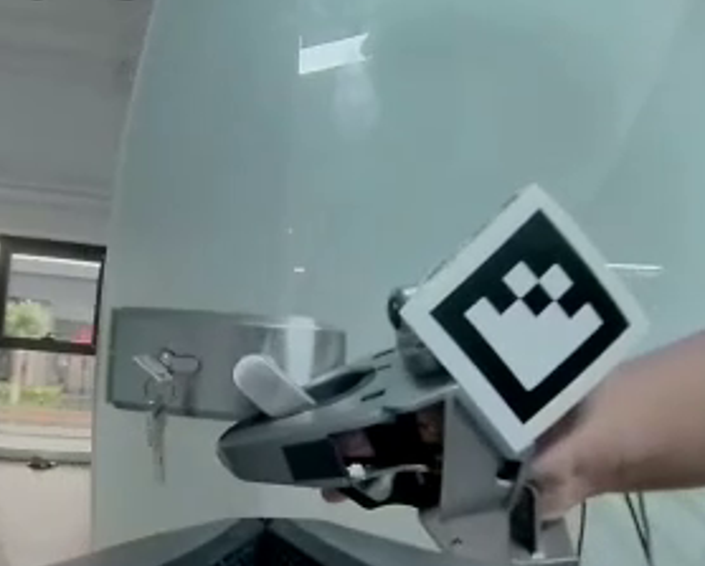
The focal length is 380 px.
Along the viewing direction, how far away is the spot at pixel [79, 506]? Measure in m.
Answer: 1.51
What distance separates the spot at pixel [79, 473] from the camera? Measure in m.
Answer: 1.95
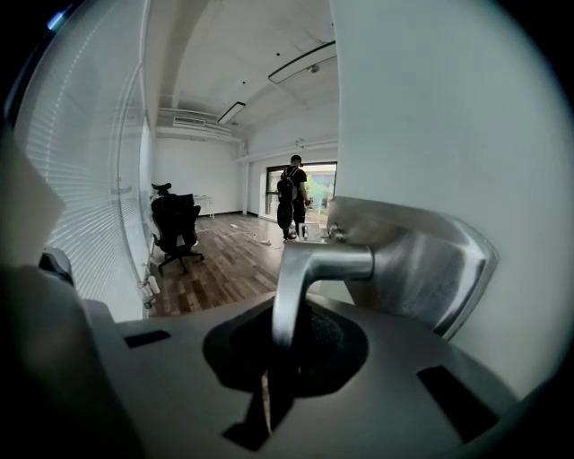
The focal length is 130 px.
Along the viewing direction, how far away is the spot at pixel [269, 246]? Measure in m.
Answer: 2.40
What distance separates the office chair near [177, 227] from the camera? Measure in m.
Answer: 1.20
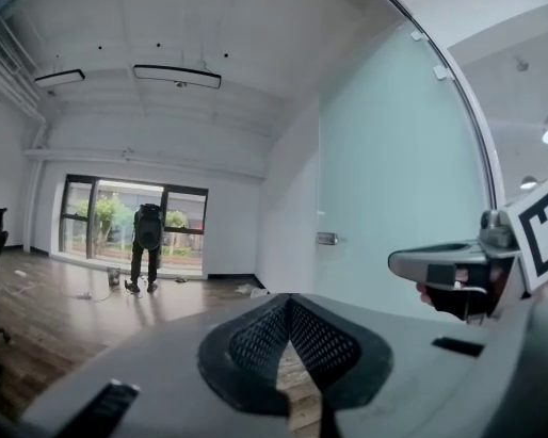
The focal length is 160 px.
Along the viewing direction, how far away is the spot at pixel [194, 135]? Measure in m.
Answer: 2.68
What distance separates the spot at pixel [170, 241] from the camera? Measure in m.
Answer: 2.83
